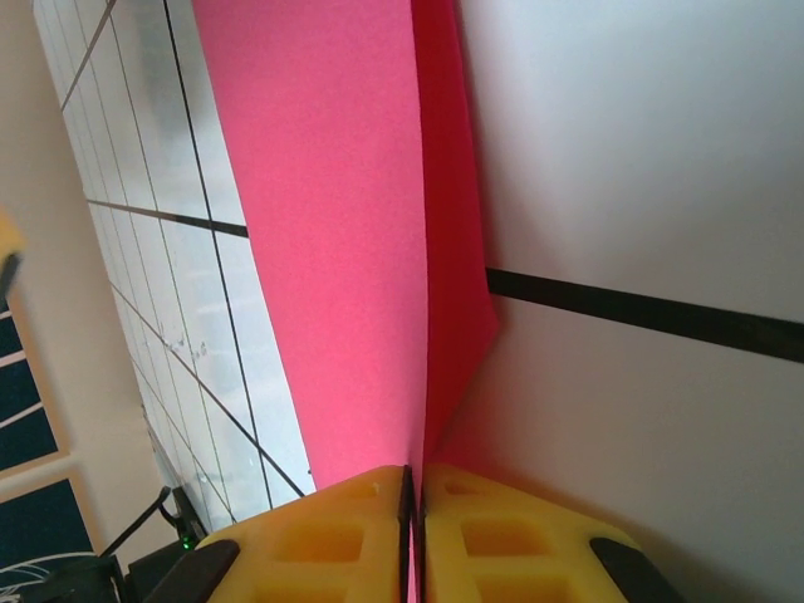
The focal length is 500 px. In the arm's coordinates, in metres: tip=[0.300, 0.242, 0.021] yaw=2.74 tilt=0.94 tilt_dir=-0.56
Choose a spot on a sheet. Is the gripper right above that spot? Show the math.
Sheet: pixel (339, 228)
Going straight down, the gripper lands at: (454, 468)
Error right in the picture ~ -0.032 m
Error up in the picture ~ 0.044 m
Picture right, in the arm's axes = (cos(yaw), sin(yaw)) = (cos(2.74), sin(2.74)) = (-0.920, 0.391)
Picture up, in the arm's axes = (-sin(yaw), cos(yaw)) = (-0.391, -0.920)
Move = error right * picture right + error up * picture up = -0.032 * (-0.920, 0.391) + 0.044 * (-0.391, -0.920) = (0.012, -0.053) m
Goal = tip + move = (0.300, 0.242) + (0.012, -0.053) = (0.312, 0.189) m
Length of the move = sqrt(0.012**2 + (-0.053)**2) = 0.054 m
Lined up (within 0.02 m)? 0.054 >= 0.02, so no
